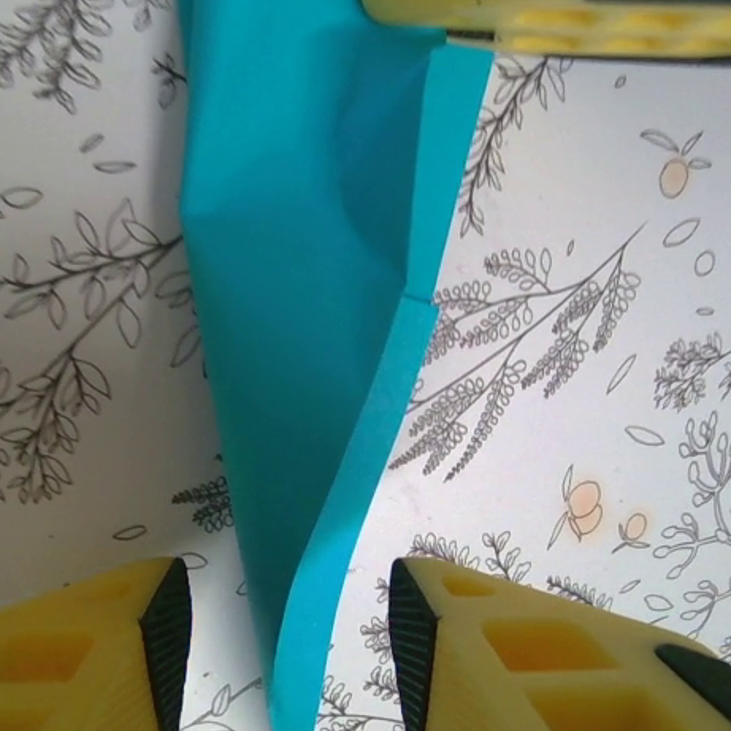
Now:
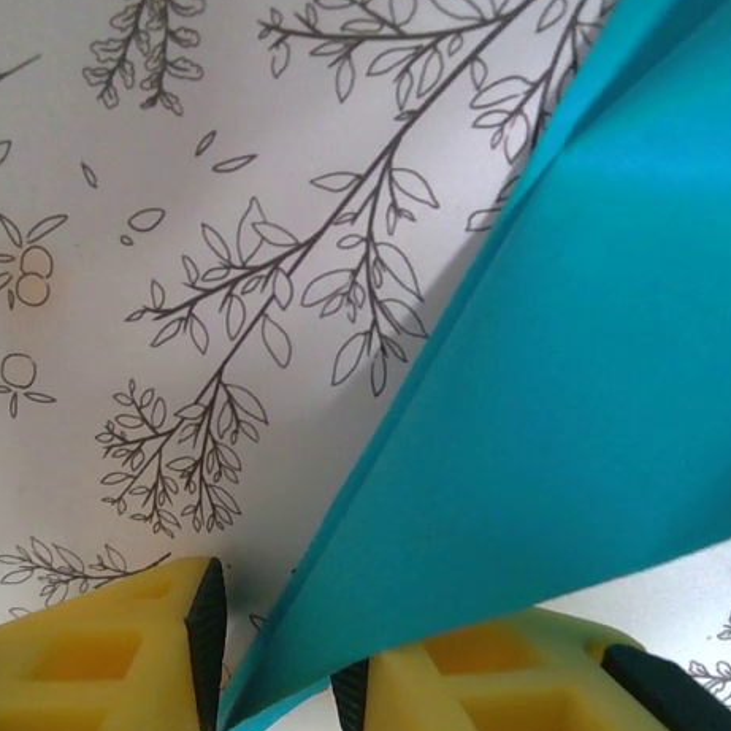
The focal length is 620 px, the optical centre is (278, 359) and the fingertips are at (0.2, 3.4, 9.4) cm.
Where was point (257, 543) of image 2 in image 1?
[82, 511]
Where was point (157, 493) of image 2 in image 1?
out of view
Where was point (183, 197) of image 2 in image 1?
[62, 185]
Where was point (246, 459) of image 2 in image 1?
[84, 430]
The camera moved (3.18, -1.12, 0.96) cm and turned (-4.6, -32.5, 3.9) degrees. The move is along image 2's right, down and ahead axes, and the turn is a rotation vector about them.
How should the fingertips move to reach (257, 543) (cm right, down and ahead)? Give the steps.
In image 1: (82, 511)
Lens distortion: small
Without the rotation = (82, 511) rotated by (4.6, 32.5, -3.9) degrees = (453, 457)
Disparity in x = 453 − 257 = 196 px
Pixels from centre = 453 − 278 = 175 px
Depth = (focal length × move right − pixels from centre × move ahead) / disparity = (620 × 3.18 − 175 × 0.96) / 196 = (1971.6 − 168) / 196 = 1803.6 / 196 = 9.2 cm
Right of the camera = (x − centre x) × depth / focal length = (257 − 278) × 9.2 / 620 = -0.3 cm
Down from the camera = (y − centre y) × depth / focal length = (543 − 359) × 9.2 / 620 = 2.7 cm
Offset = (right, down, depth) − fingertips = (-0.3, 2.7, 9.2) − (0.2, 3.4, 9.4) = (-0.5, -0.7, -0.2) cm
Between the fingers? yes
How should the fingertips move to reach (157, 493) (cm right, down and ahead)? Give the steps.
In image 1: out of view, so can't triangulate
Depth by eye ≈ 9.3 cm
Right of the camera = (x − centre x) × depth / focal length = (157 − 278) × 9.3 / 620 = -1.8 cm
Down from the camera = (y − centre y) × depth / focal length = (493 − 359) × 9.3 / 620 = 2.0 cm
Offset = (right, down, depth) − fingertips = (-1.8, 2.0, 9.3) − (0.2, 3.4, 9.4) = (-2.0, -1.4, -0.1) cm
Between the fingers? maybe
